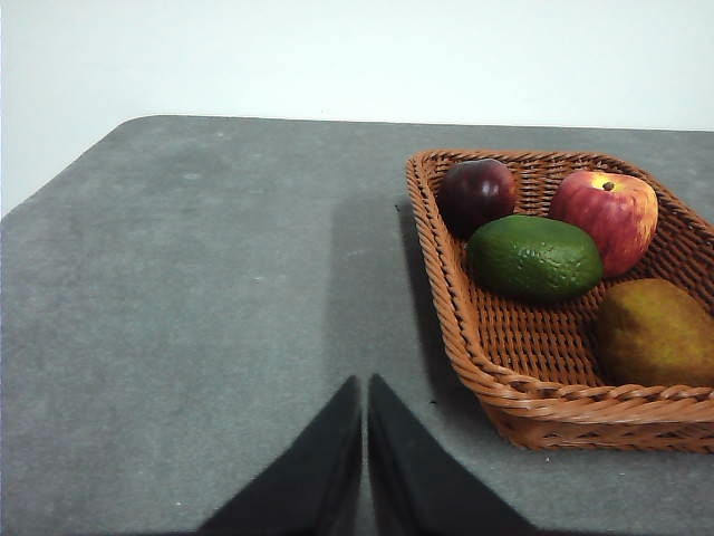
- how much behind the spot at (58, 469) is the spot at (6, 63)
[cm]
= 39.9
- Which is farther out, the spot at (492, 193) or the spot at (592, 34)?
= spot at (592, 34)
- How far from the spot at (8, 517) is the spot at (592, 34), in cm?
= 75.3
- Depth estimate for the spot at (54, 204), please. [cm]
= 44.7
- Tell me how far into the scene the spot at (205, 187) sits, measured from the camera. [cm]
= 49.5
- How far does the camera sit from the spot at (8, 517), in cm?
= 20.9
